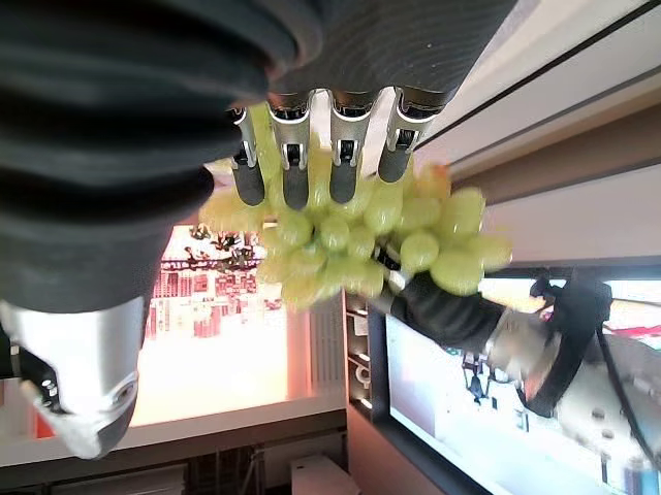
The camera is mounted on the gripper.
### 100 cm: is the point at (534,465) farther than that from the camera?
yes

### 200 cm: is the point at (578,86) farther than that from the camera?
no

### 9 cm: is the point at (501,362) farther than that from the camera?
yes

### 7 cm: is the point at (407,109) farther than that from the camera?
yes

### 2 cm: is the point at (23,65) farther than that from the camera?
yes

